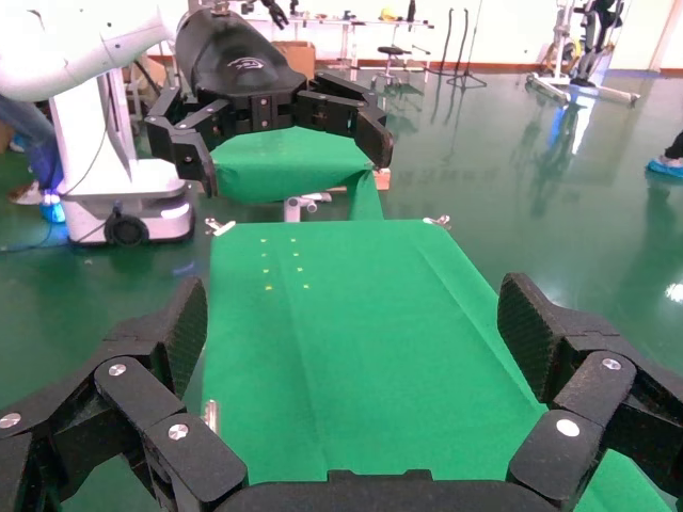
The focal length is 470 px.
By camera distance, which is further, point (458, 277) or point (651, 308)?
point (651, 308)

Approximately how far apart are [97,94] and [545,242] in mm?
2065

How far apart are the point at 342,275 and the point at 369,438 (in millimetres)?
395

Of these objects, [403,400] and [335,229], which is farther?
[335,229]

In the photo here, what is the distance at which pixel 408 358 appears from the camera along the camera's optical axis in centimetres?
77.2

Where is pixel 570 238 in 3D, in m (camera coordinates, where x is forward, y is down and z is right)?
(2.297, -0.085, 1.110)

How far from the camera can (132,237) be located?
199.5 centimetres

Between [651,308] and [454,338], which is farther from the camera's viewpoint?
[651,308]

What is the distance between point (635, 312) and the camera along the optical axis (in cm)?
182.8

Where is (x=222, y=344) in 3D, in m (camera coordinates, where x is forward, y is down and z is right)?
(0.789, 0.151, -0.204)

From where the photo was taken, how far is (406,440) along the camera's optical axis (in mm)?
640

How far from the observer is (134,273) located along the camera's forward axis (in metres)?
1.81

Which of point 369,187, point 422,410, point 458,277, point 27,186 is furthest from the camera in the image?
point 27,186

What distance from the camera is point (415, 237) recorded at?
110.6 centimetres

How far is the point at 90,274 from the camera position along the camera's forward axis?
5.865 feet

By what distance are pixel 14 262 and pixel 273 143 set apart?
3.877 ft

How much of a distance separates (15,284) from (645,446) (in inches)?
82.12

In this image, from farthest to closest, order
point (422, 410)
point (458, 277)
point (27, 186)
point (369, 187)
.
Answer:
point (27, 186), point (369, 187), point (458, 277), point (422, 410)

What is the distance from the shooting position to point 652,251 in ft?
7.25

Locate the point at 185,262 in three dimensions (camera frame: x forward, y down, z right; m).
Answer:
(1.874, 0.028, -0.639)

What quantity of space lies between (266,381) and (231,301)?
222 millimetres

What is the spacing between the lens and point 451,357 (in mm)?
775

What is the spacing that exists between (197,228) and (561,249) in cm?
168.8
